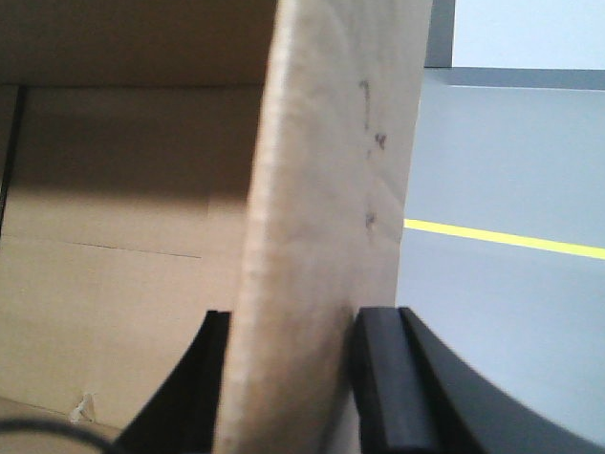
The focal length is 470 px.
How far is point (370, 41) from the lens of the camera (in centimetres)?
11.8

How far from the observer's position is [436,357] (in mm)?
87

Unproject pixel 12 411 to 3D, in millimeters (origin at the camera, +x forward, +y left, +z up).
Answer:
(371, 226, -144)

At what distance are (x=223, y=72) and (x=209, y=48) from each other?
3.8 cm

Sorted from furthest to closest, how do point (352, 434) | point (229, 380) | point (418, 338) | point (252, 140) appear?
point (252, 140)
point (352, 434)
point (418, 338)
point (229, 380)

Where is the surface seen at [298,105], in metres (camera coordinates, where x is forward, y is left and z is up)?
(0.080, 0.001, 0.021)

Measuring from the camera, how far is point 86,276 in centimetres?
37.4

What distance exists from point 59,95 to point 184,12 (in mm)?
218

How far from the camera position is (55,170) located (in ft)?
1.304

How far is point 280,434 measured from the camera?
79 mm

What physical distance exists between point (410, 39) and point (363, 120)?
0.247ft

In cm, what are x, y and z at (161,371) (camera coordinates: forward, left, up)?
(34.3, 10.2, -10.4)

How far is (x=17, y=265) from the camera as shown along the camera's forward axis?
400 millimetres

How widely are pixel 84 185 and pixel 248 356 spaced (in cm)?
36.0

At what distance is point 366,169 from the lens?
0.130m

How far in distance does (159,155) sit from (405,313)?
308 mm

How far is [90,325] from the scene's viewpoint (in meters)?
0.364

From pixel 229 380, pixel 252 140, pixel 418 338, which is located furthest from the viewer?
pixel 252 140

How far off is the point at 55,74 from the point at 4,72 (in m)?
0.037

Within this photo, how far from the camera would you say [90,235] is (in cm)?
37.9

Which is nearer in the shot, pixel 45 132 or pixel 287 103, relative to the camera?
pixel 287 103

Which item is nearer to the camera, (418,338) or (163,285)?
(418,338)
